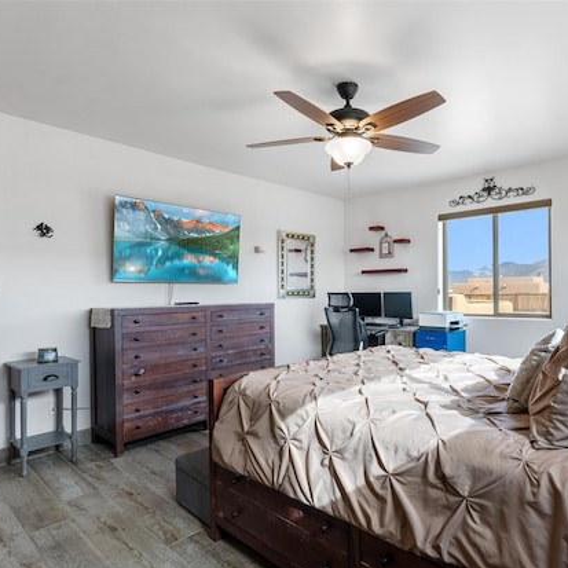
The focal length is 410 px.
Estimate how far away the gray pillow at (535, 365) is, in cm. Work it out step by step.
Edge pixels: (555, 329), (514, 413)
Physical size ≈ 35.2 cm
Size in pixels = √((555 - 514)² + (413 - 329)²) = 93 px
Depth = focal length × physical size / size in pixels = 410 × 35.2 / 93 = 155.2 cm
